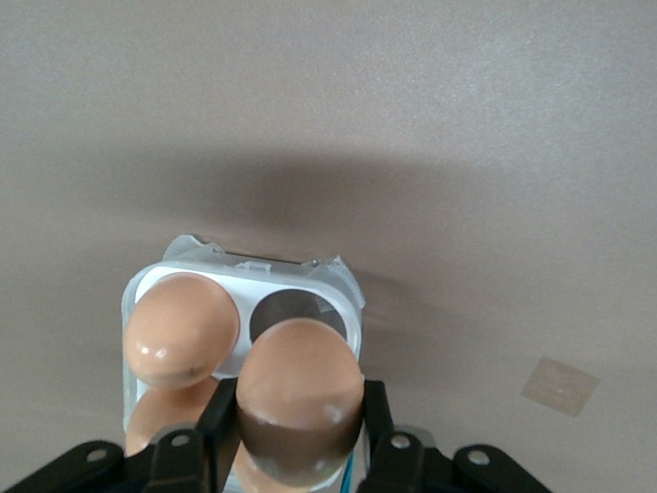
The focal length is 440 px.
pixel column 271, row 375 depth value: 0.129 m
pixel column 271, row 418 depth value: 0.123 m
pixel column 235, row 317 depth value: 0.184 m
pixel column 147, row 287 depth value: 0.183 m
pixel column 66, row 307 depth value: 0.232 m
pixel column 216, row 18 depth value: 0.188 m
